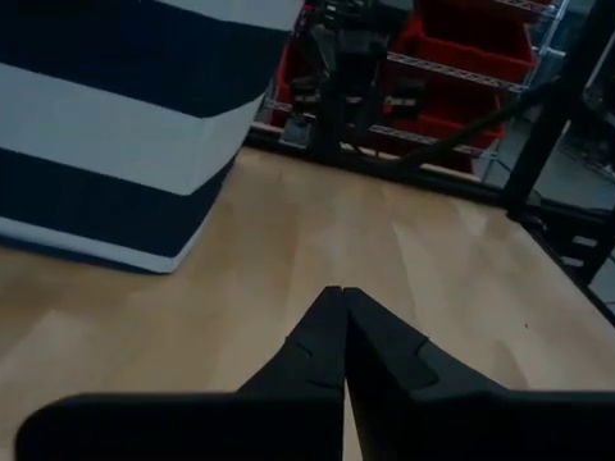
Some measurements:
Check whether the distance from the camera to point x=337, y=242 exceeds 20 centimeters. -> Yes
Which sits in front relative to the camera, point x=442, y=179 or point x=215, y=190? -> Point x=215, y=190
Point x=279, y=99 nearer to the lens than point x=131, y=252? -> No
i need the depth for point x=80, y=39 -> 24.2 centimeters
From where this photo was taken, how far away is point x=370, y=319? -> 8.4 centimeters
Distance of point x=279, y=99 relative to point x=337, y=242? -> 170.6 centimeters
